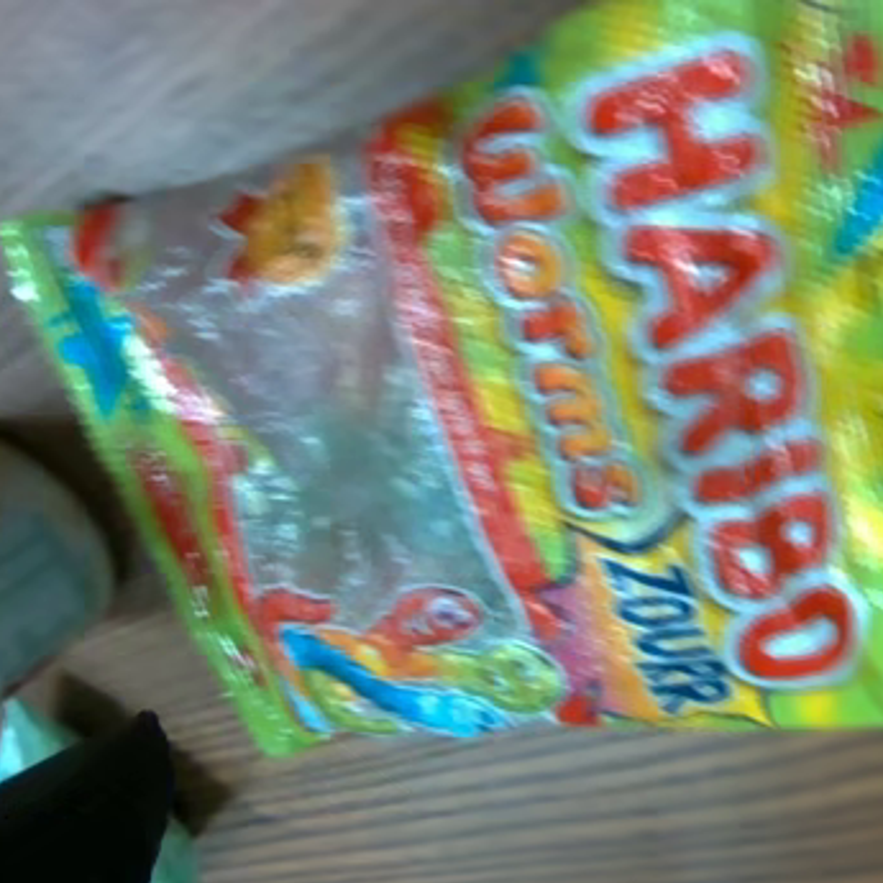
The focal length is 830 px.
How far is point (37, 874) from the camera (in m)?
0.073
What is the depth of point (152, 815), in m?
0.091
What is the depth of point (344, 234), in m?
0.134
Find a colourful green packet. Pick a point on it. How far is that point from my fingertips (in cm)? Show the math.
Where the fingertips would meet: at (566, 762), depth ~ 9.5 cm
Colourful green packet: at (510, 372), depth ~ 13.4 cm
Ahead = object depth - fingertip depth = 13.4 - 9.5 = 3.9 cm
Right of the fingertips ~ -0.9 cm
Down from the fingertips ~ -4.9 cm
Straight-line distance = sqrt(ahead**2 + right**2 + down**2) = sqrt(3.9**2 + (-0.9)**2 + (-4.9)**2) = 6.3 cm
